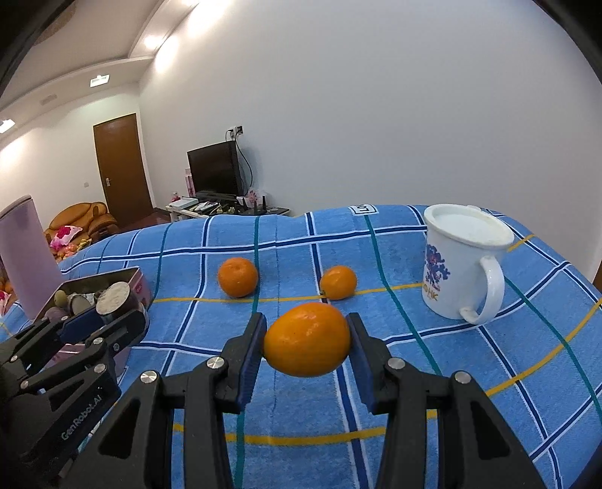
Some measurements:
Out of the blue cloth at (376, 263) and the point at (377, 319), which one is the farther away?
the blue cloth at (376, 263)
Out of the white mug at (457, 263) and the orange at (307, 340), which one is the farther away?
the white mug
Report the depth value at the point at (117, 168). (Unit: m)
2.884 m
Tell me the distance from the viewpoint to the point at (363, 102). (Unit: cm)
95.9 cm
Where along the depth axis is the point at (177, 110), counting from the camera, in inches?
78.8 in
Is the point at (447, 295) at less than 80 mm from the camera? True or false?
false
